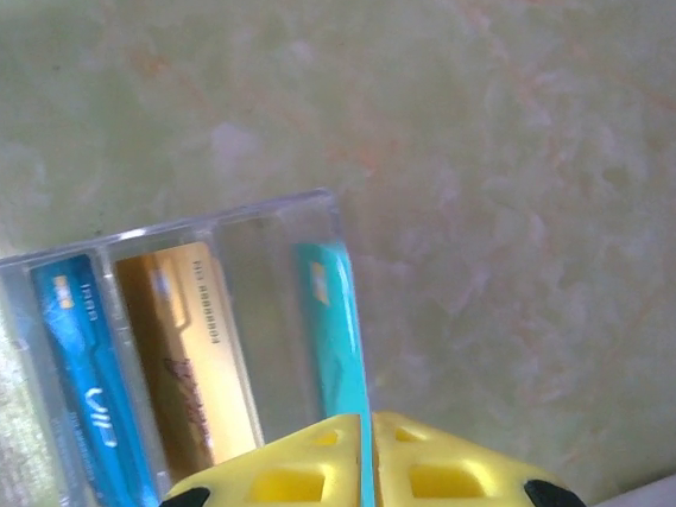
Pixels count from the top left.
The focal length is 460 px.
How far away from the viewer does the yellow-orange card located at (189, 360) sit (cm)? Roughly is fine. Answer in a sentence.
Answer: The yellow-orange card located at (189, 360) has a depth from the camera of 15 cm.
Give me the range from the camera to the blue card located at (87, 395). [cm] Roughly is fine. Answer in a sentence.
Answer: The blue card located at (87, 395) appears at a camera distance of 16 cm.
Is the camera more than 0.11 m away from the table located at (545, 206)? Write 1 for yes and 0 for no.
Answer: 1
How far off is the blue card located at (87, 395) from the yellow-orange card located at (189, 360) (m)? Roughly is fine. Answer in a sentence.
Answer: The distance from the yellow-orange card located at (189, 360) to the blue card located at (87, 395) is 0.04 m.
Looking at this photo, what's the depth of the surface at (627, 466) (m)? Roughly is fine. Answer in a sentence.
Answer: Measured from the camera, the surface at (627, 466) is 0.21 m away.
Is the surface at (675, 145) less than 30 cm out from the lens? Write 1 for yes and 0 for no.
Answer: 1
